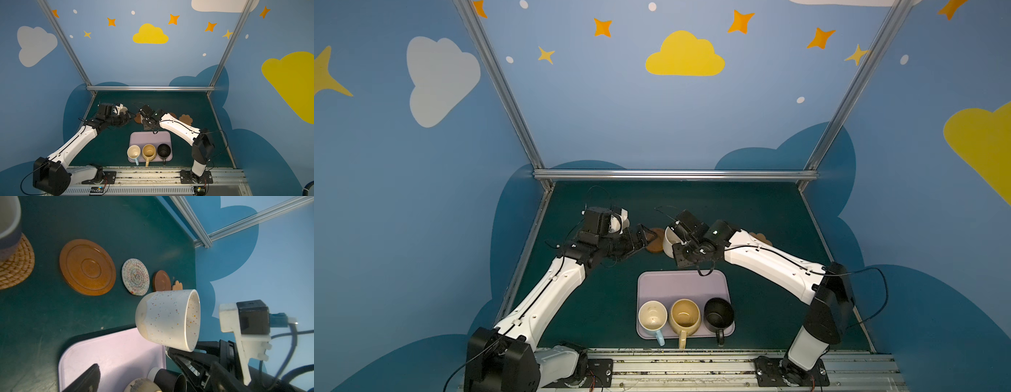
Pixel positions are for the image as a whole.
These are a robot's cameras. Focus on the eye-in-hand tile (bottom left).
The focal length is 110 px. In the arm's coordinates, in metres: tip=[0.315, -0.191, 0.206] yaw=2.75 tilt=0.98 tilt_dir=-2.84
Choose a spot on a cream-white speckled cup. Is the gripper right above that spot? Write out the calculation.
Cream-white speckled cup: pixel (168, 321)
Spot straight below the gripper: (79, 338)
Error right in the image ~ 0.051 m
Error up in the image ~ 0.034 m
Image right, in the arm's axes = (cos(yaw), sin(yaw)) = (cos(2.75), sin(2.75)) = (-0.924, 0.382)
Image up, in the arm's axes = (-sin(yaw), cos(yaw)) = (-0.382, -0.924)
Move = error right * image right + error up * image up = 0.051 * (-0.924, 0.382) + 0.034 * (-0.382, -0.924) = (-0.060, -0.012) m
Goal = tip + move = (0.315, -0.191) + (-0.060, -0.012) = (0.255, -0.203) m
Distance to move = sqrt((-0.060)**2 + (-0.012)**2) = 0.061 m
Lined up (within 0.02 m)? 0.061 >= 0.02, so no
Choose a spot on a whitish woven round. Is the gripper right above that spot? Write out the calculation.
Whitish woven round: pixel (135, 278)
Spot straight below the gripper: (79, 338)
Error right in the image ~ 0.128 m
Error up in the image ~ 0.141 m
Image right, in the arm's axes = (cos(yaw), sin(yaw)) = (cos(2.75), sin(2.75)) = (-0.924, 0.382)
Image up, in the arm's axes = (-sin(yaw), cos(yaw)) = (-0.382, -0.924)
Move = error right * image right + error up * image up = 0.128 * (-0.924, 0.382) + 0.141 * (-0.382, -0.924) = (-0.172, -0.081) m
Goal = tip + move = (0.315, -0.191) + (-0.172, -0.081) = (0.143, -0.272) m
Distance to move = sqrt((-0.172)**2 + (-0.081)**2) = 0.190 m
Lined up (within 0.02 m)? 0.190 >= 0.02, so no
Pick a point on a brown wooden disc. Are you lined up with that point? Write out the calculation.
Brown wooden disc: pixel (87, 267)
Spot straight below the gripper: (79, 338)
Error right in the image ~ 0.004 m
Error up in the image ~ 0.134 m
Image right, in the arm's axes = (cos(yaw), sin(yaw)) = (cos(2.75), sin(2.75)) = (-0.924, 0.382)
Image up, in the arm's axes = (-sin(yaw), cos(yaw)) = (-0.382, -0.924)
Move = error right * image right + error up * image up = 0.004 * (-0.924, 0.382) + 0.134 * (-0.382, -0.924) = (-0.055, -0.122) m
Goal = tip + move = (0.315, -0.191) + (-0.055, -0.122) = (0.260, -0.313) m
Distance to move = sqrt((-0.055)**2 + (-0.122)**2) = 0.134 m
Lined up (within 0.02 m)? 0.134 >= 0.02, so no
